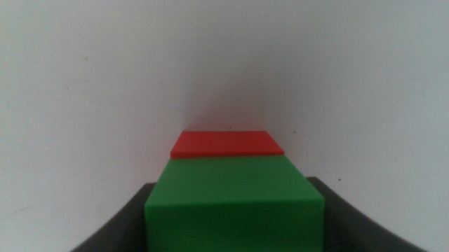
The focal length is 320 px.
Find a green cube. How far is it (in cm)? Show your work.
Location: (229, 204)
Edges: (146, 203), (323, 203)
Apparent span = 323 - 146 = 177 px
Real span ~ 5.3 cm
Depth = focal length * real span / apparent span = 320 * 5.3 / 177 = 9.6 cm
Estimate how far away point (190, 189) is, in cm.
10.3
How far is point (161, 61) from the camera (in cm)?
17.3
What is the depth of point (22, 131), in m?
0.176
